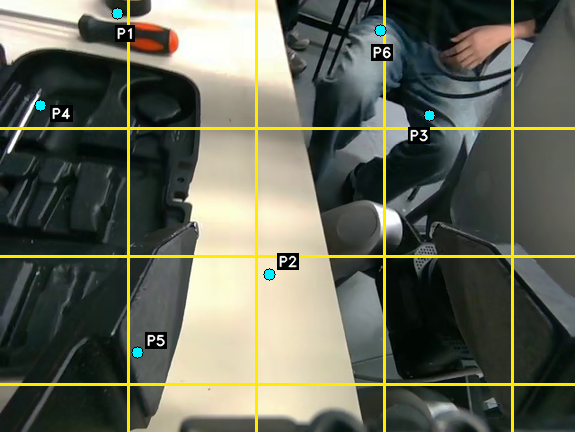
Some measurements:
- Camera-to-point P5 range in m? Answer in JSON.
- {"value_m": 0.065}
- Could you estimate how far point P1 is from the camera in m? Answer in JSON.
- {"value_m": 0.374}
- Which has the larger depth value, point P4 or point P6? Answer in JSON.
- {"value": "point P6"}
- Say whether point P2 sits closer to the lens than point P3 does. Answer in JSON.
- {"value": true}
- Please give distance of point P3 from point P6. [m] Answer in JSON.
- {"value_m": 0.241}
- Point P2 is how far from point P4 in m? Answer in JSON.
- {"value_m": 0.207}
